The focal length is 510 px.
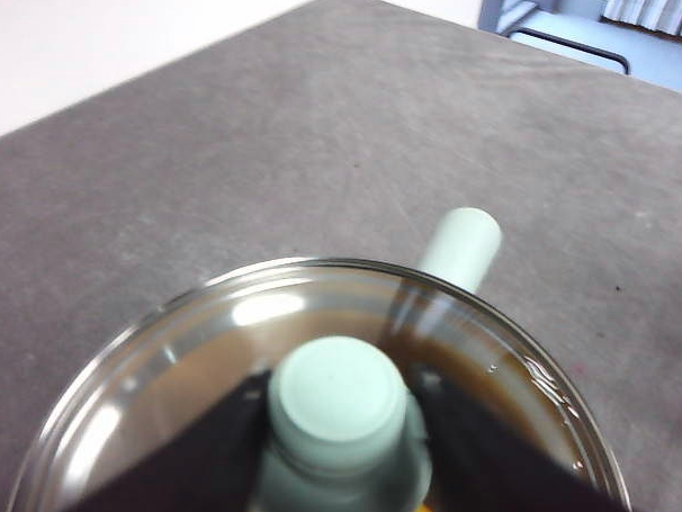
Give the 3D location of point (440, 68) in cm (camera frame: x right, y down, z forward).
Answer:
(12.1, -22.8, 62.3)

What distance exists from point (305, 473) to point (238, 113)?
479mm

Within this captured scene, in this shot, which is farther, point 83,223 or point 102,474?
point 83,223

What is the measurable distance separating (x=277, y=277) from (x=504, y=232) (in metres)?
0.282

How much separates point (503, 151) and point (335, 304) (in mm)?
369

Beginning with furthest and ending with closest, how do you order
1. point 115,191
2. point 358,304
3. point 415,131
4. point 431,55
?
1. point 431,55
2. point 415,131
3. point 115,191
4. point 358,304

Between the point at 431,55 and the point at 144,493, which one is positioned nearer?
the point at 144,493

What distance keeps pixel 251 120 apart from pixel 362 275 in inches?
14.85

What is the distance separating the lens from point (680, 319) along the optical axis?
1.194 feet

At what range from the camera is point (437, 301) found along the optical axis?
0.184 meters

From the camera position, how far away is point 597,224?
432 mm

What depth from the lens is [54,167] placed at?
0.461 meters

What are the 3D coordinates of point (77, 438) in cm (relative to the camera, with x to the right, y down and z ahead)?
(-7.5, 5.2, 14.6)

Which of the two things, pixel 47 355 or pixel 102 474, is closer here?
pixel 102 474

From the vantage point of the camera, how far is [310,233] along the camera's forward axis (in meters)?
0.412

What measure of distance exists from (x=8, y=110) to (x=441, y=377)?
1.753 feet

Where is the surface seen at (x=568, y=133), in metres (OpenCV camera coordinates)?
(0.235, -0.127, 0.529)

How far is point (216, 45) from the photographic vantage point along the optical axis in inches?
25.40

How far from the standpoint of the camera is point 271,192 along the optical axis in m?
0.446

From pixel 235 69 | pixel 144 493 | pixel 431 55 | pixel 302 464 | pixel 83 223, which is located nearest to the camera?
pixel 144 493

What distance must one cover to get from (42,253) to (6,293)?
0.131 ft

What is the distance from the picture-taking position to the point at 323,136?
0.511m

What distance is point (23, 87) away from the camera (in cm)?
49.1
